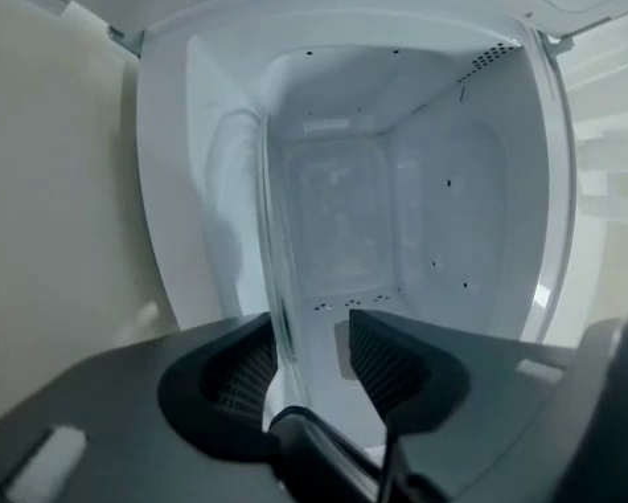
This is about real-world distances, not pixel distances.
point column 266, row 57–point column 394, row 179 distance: 0.270 meters
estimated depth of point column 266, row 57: 0.070 meters
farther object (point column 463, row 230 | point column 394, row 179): point column 394, row 179
